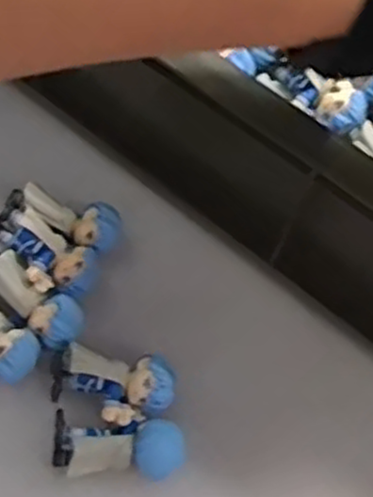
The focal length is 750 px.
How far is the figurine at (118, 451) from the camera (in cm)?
36.5
